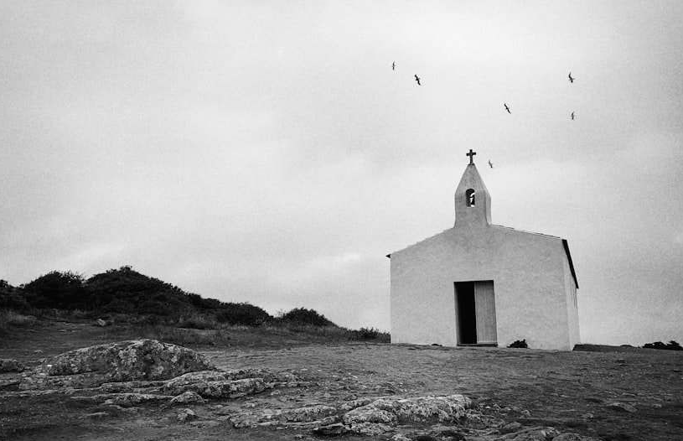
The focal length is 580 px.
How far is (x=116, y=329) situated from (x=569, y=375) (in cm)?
1785

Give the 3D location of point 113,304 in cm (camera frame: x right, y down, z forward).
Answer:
(-1429, 530, 3587)

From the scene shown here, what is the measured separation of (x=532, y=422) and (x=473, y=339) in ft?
56.3

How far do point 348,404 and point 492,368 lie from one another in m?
6.56

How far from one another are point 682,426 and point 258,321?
89.8 ft

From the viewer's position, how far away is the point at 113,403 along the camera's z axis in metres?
10.3

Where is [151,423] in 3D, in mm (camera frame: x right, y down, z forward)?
(-3094, 3310, 9309)

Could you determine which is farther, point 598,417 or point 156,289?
point 156,289

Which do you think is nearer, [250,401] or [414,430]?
[414,430]

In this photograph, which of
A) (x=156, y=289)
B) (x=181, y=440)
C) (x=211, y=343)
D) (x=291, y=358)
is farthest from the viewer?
(x=156, y=289)

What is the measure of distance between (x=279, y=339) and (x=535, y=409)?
616 inches

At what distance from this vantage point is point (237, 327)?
29.4 meters

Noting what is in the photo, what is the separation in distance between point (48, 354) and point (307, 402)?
11072 mm

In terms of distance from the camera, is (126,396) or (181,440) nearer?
(181,440)

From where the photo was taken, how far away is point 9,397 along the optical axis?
1092cm

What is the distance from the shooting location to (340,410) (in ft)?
31.4

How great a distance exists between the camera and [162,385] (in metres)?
11.7

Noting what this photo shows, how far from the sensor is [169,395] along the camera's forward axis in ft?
35.9

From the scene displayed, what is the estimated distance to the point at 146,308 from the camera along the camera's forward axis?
118ft

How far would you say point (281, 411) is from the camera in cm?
951

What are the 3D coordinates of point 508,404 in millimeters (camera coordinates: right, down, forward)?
(3022, 3345, 10542)

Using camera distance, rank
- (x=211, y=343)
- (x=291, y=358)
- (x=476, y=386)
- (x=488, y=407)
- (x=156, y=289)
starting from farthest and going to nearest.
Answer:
(x=156, y=289), (x=211, y=343), (x=291, y=358), (x=476, y=386), (x=488, y=407)

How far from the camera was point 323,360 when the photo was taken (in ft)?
50.9
